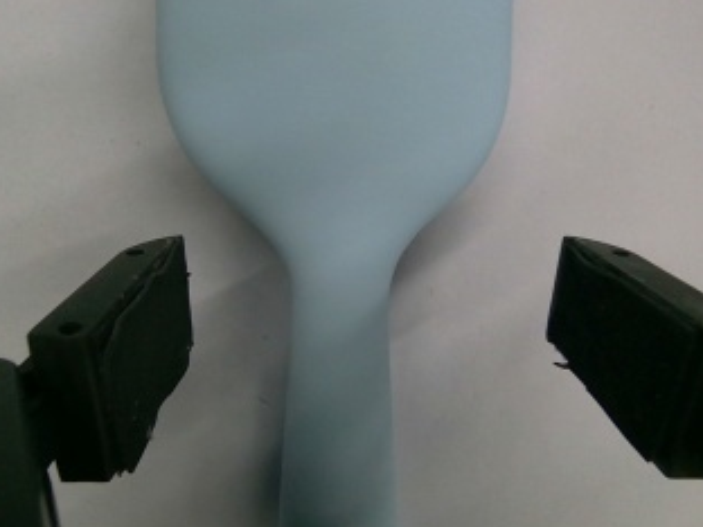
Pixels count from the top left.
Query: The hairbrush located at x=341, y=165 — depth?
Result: 9.5 cm
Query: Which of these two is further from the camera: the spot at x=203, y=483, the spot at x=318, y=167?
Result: The spot at x=203, y=483
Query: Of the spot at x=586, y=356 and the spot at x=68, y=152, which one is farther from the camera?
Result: The spot at x=68, y=152
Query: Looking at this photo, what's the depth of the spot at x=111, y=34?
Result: 11.9 cm
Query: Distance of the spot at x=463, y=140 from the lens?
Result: 10.1 cm
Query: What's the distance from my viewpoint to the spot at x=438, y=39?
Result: 9.8 cm
